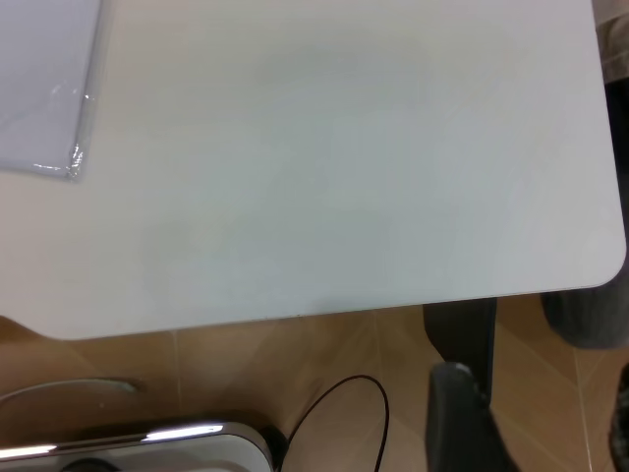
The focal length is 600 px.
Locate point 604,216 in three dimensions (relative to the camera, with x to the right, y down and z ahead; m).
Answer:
(0.211, -0.017, 0.430)

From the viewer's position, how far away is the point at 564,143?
43.3 centimetres

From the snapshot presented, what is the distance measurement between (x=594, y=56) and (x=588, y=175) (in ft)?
0.291

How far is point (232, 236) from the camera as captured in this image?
413 millimetres

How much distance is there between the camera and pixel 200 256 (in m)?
0.411

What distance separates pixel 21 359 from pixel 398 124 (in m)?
0.430

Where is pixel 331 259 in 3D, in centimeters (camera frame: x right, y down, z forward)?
(1.6, 1.3, 41.5)

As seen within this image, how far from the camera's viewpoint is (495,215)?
425mm

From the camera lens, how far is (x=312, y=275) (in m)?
0.414

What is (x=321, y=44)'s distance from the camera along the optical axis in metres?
0.429

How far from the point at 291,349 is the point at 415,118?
328 mm

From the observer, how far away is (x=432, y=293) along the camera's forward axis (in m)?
0.419

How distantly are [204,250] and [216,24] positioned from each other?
161 millimetres

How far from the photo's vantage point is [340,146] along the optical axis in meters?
0.423

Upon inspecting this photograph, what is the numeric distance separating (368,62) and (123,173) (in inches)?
7.45

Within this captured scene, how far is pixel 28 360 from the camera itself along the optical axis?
0.590 m

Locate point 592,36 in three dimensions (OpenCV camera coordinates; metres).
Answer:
(0.207, -0.150, 0.442)

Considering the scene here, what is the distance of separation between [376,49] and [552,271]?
0.661ft
